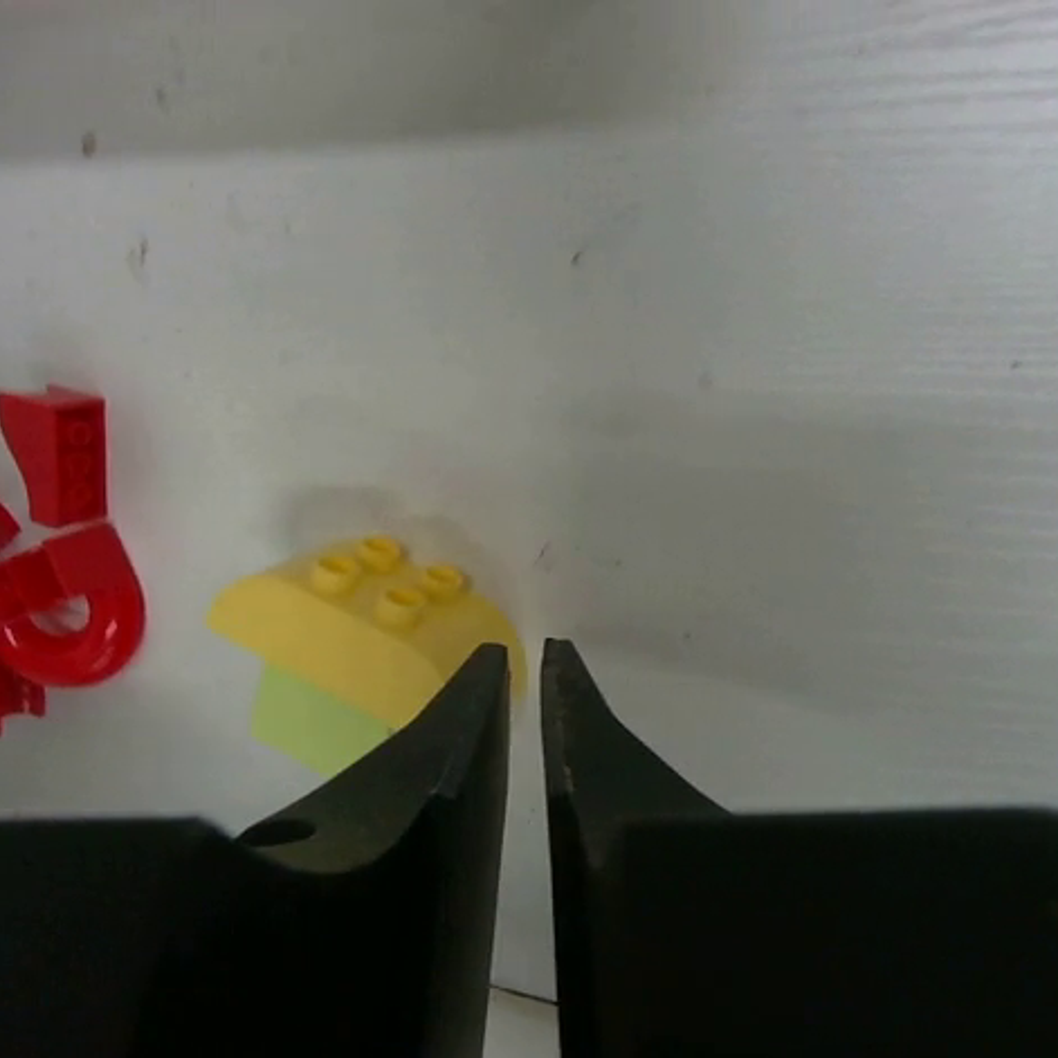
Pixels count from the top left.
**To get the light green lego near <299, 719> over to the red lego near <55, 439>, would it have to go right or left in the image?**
left

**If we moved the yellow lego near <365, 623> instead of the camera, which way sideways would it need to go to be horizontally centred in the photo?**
right

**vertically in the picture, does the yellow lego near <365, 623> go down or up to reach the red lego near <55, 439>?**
up

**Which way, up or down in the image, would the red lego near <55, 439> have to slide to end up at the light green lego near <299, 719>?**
down

